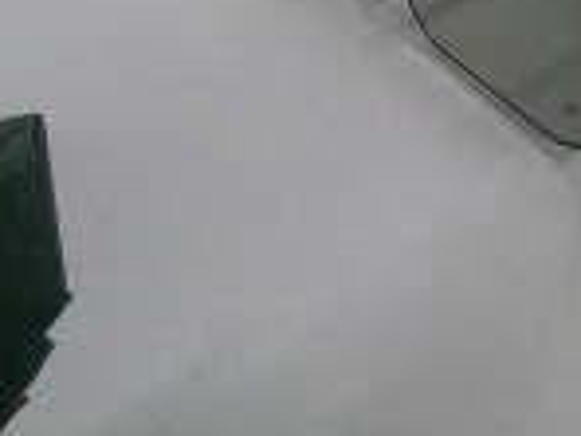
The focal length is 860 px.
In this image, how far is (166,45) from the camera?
178 mm

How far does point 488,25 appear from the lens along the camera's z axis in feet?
0.578

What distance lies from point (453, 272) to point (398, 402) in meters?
0.029

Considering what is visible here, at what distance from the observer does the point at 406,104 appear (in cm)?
18.0

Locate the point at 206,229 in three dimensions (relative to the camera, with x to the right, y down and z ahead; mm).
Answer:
(-14, 2, 152)

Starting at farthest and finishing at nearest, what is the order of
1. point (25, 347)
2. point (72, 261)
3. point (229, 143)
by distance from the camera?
point (229, 143), point (72, 261), point (25, 347)

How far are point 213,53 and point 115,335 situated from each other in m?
0.068

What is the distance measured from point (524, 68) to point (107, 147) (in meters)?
0.086

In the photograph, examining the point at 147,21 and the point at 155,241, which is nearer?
the point at 155,241

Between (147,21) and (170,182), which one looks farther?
(147,21)

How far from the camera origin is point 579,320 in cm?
15.4

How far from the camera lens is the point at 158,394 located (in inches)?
5.24

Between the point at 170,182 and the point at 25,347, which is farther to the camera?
the point at 170,182

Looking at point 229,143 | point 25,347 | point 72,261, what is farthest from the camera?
point 229,143

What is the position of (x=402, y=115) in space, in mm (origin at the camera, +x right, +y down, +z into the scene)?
(24, -22, 177)

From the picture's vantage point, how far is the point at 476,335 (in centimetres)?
14.8

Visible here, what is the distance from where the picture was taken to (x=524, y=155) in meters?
0.177

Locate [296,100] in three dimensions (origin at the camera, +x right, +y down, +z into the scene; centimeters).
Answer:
(0.2, -2.4, 17.5)

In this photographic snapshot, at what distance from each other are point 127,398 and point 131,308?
15 mm

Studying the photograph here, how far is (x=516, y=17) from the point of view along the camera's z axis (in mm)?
169

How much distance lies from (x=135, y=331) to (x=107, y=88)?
0.176 feet

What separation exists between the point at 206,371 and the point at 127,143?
0.157ft

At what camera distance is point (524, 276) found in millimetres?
157
